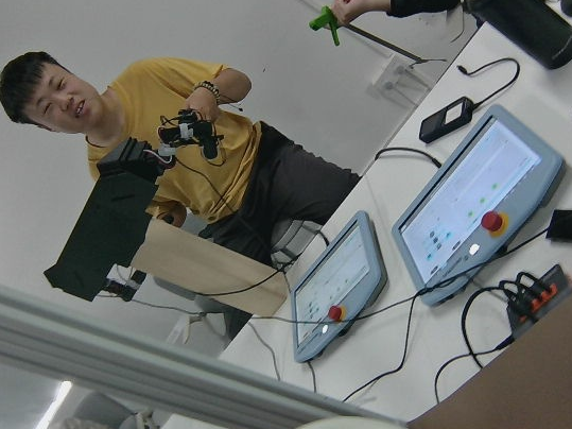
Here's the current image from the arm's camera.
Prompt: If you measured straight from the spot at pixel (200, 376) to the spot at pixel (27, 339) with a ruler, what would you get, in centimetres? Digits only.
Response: 15.3

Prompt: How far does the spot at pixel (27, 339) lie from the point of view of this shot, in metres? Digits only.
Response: 0.429

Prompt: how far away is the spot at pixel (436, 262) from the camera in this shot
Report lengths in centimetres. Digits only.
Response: 78.6

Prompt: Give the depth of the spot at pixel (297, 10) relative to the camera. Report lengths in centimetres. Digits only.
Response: 210.4

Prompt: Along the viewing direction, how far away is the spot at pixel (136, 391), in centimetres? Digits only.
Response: 47.2

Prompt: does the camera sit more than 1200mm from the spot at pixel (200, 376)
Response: Nope.

